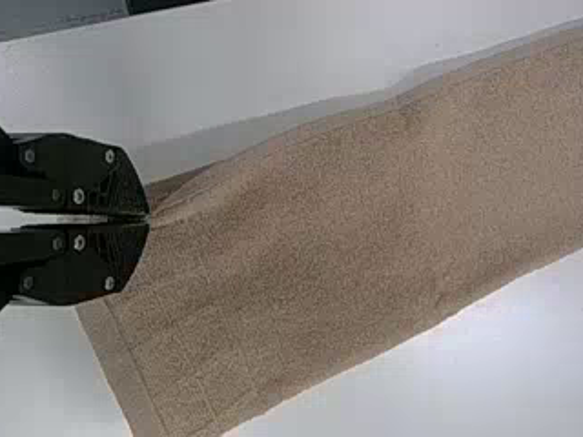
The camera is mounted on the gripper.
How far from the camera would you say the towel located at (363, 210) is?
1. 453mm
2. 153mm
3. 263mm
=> 3
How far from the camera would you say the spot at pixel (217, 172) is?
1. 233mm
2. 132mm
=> 1
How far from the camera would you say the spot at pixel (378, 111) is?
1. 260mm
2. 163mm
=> 1
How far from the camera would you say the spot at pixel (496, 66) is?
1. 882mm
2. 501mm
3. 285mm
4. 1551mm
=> 3
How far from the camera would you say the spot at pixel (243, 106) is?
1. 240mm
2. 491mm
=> 1
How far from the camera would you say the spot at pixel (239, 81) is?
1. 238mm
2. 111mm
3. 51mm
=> 1
